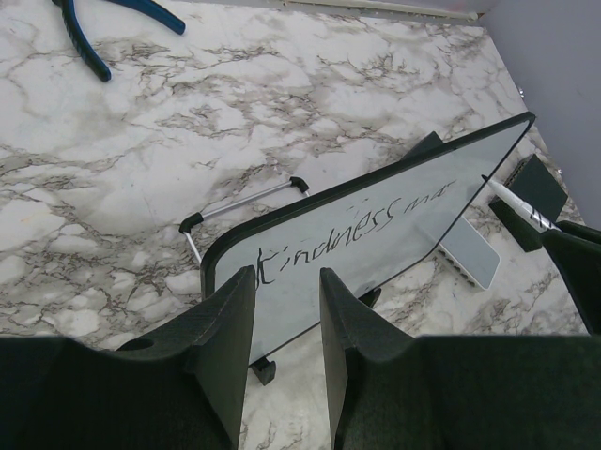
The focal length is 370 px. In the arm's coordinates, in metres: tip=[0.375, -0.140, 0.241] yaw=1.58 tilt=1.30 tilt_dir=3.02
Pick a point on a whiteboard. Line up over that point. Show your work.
Whiteboard: pixel (370, 227)
Spot straight below the gripper: (195, 335)
Gap right in the image ≈ 0.088 m
Gap up in the image ≈ 0.061 m
Image right, in the arm's axes = (cos(yaw), sin(yaw)) = (cos(1.58), sin(1.58)) = (-0.009, 1.000)
Image up, in the arm's axes = (-sin(yaw), cos(yaw)) = (-1.000, -0.009)
Move = gap right · image right + gap up · image up = 0.088 · (-0.009, 1.000) + 0.061 · (-1.000, -0.009) = (-0.062, 0.087) m
Target = tip + move = (0.375, -0.140) + (-0.062, 0.087) = (0.313, -0.053) m
Length of the move = √((-0.062)² + 0.087²) = 0.107 m
Already lined up (within 0.02 m)? 0.107 ≥ 0.02, so no
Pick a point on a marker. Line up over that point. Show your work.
Marker: pixel (524, 210)
Spot straight below the gripper: (195, 335)
Gap right in the image ≈ 0.196 m
Gap up in the image ≈ 0.077 m
Image right, in the arm's axes = (cos(yaw), sin(yaw)) = (cos(1.58), sin(1.58)) = (-0.009, 1.000)
Image up, in the arm's axes = (-sin(yaw), cos(yaw)) = (-1.000, -0.009)
Move = gap right · image right + gap up · image up = 0.196 · (-0.009, 1.000) + 0.077 · (-1.000, -0.009) = (-0.079, 0.195) m
Target = tip + move = (0.375, -0.140) + (-0.079, 0.195) = (0.296, 0.055) m
Length of the move = √((-0.079)² + 0.195²) = 0.210 m
Already lined up (within 0.02 m)? 0.210 ≥ 0.02, so no
